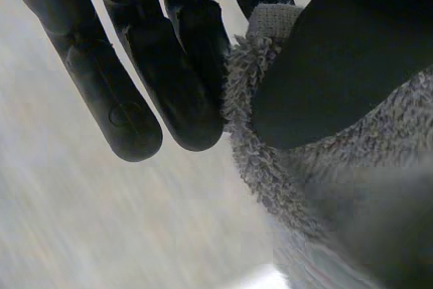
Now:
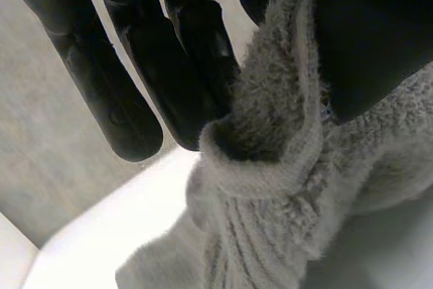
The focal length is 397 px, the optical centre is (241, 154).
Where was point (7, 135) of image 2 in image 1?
[42, 261]
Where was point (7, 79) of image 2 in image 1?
[56, 203]
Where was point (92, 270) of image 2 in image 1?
out of view
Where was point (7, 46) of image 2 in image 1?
[63, 171]
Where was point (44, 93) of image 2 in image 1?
[90, 220]
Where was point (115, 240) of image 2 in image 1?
out of view
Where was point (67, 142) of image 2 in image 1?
[103, 275]
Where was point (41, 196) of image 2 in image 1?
out of view
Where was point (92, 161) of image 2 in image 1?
out of view
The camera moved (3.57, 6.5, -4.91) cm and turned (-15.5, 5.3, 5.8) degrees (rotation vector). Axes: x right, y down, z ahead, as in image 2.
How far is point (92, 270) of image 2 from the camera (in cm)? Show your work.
Same point in image 1: out of view, so can't triangulate
Estimated depth ≈ 47.0 cm
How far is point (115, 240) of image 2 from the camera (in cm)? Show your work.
Same point in image 1: out of view, so can't triangulate
Estimated depth ≈ 50.5 cm
